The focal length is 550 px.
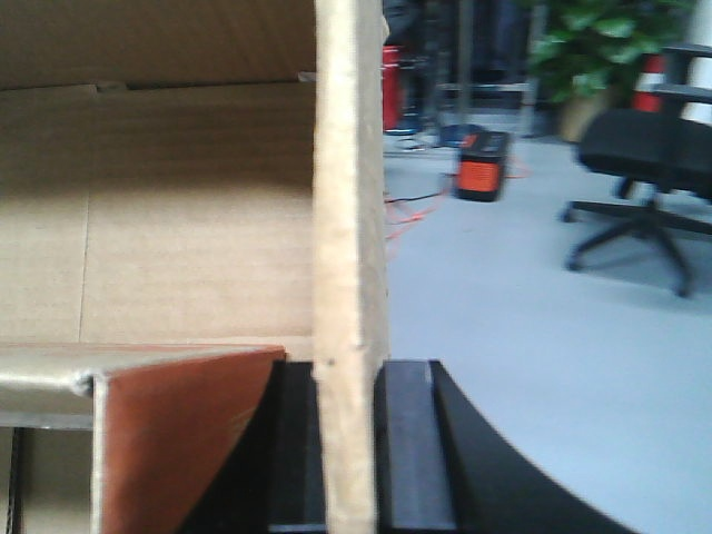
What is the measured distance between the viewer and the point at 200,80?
29.0 cm

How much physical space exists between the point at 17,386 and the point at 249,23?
0.575ft

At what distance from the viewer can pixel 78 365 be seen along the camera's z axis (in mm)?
118

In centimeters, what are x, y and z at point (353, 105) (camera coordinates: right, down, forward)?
(0.0, -2.6, 10.1)

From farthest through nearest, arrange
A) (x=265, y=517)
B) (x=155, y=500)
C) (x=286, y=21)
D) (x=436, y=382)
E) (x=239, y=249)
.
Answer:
(x=239, y=249) > (x=286, y=21) > (x=155, y=500) > (x=436, y=382) > (x=265, y=517)

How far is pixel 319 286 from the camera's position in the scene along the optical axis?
9.0 cm

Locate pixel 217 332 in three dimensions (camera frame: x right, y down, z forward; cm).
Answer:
(-6.6, 4.0, 27.2)

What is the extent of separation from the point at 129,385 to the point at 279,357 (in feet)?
0.334

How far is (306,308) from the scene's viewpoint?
26.9cm

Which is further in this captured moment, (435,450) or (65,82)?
(65,82)

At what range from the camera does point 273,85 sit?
29.0cm

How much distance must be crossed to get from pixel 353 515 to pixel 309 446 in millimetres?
12

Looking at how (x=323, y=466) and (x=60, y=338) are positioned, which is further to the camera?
(x=60, y=338)

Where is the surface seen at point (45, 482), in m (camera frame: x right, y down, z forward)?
(-0.148, 0.112, 0.270)

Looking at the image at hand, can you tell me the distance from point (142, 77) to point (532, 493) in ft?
0.926

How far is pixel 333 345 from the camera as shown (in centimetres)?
8.7

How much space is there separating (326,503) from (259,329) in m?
0.200

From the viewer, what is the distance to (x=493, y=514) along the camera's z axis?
0.209 feet

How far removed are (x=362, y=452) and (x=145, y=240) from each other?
231 millimetres

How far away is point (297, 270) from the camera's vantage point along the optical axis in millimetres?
271

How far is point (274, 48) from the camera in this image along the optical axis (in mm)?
250

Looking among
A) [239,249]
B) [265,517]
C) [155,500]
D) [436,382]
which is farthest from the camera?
[239,249]
